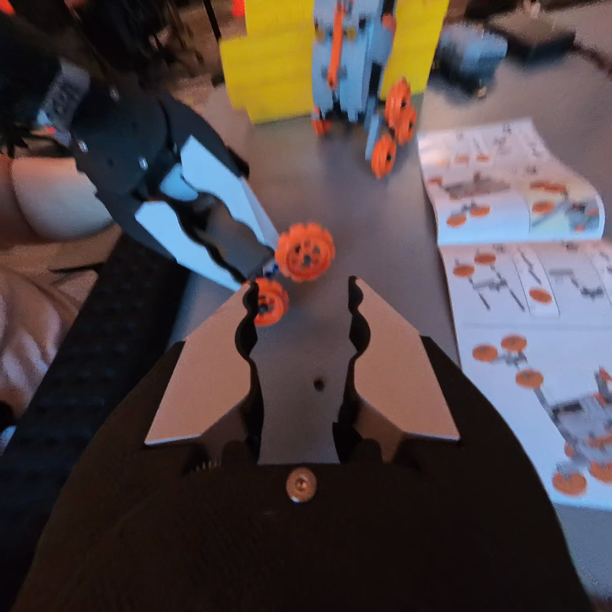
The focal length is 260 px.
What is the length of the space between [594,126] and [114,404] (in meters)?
0.535

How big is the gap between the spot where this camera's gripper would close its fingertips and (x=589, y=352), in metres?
0.195

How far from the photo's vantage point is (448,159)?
29.0 centimetres

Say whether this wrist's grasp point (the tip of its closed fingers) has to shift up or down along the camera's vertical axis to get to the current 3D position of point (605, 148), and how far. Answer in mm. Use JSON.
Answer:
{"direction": "up", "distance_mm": 147}

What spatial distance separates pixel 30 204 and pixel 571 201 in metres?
0.555

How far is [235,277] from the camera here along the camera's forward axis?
19.3 centimetres

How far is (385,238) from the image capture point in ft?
0.827

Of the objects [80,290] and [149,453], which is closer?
[149,453]

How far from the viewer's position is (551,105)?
30.9 centimetres

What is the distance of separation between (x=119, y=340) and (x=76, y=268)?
357 mm

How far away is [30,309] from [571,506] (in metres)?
0.461

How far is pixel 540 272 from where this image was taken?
0.654 ft

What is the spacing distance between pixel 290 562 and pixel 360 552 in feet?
0.037

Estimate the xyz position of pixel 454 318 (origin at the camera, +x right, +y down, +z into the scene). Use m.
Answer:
(0.114, 0.010, 0.197)

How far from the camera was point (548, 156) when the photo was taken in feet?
0.865

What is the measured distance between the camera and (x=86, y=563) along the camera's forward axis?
41 mm

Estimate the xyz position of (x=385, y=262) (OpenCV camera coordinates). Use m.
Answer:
(0.074, -0.040, 0.238)

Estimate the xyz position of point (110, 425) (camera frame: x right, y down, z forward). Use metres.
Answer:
(-0.050, 0.030, 0.065)

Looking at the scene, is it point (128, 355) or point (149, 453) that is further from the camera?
point (128, 355)

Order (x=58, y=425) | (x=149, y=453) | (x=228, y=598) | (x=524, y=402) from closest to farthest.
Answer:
(x=228, y=598), (x=149, y=453), (x=524, y=402), (x=58, y=425)

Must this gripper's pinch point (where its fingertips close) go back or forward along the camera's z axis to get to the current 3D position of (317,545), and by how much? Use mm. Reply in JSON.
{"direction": "back", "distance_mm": 111}

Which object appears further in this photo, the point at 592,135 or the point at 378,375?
the point at 592,135

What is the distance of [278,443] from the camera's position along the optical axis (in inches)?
7.00

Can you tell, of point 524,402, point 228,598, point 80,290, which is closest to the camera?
point 228,598

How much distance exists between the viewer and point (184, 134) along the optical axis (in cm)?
17.1

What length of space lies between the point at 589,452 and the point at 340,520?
0.626ft

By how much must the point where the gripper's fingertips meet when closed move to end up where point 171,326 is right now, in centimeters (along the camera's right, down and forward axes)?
(-12.4, 3.2, 8.6)
